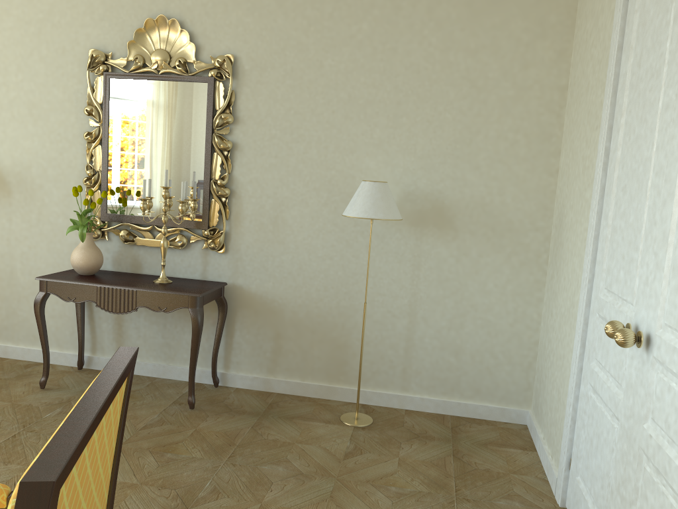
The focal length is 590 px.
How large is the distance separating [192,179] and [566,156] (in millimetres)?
2471

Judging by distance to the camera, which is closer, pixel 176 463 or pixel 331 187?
pixel 176 463

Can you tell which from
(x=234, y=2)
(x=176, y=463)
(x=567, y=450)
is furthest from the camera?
(x=234, y=2)

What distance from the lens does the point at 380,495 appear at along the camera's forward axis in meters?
2.93

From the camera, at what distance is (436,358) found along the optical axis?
4.02 m

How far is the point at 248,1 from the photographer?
3958 mm

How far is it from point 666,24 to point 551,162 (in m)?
1.63

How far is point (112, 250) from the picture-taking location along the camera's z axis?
4.32 m

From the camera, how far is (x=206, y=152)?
406cm

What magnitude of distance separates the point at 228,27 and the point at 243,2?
19 centimetres

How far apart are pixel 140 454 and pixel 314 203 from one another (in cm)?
190

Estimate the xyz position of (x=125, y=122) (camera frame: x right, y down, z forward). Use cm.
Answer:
(-151, -93, 414)

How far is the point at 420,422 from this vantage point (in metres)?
3.87

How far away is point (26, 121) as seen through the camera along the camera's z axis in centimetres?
432

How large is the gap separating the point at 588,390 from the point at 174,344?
2862 mm

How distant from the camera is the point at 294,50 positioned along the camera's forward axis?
3947 mm

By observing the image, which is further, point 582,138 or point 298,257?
point 298,257

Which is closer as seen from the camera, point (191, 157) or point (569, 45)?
point (569, 45)

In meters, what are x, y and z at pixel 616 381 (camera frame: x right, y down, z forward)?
(1.12, 0.51, 2.37)

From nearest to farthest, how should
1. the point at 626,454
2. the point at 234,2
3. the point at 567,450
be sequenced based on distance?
the point at 626,454, the point at 567,450, the point at 234,2

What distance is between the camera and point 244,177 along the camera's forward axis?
4.10 m

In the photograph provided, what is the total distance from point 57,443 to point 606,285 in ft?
7.65

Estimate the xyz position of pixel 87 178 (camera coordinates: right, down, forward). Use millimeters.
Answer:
(-1825, -551, 4265)
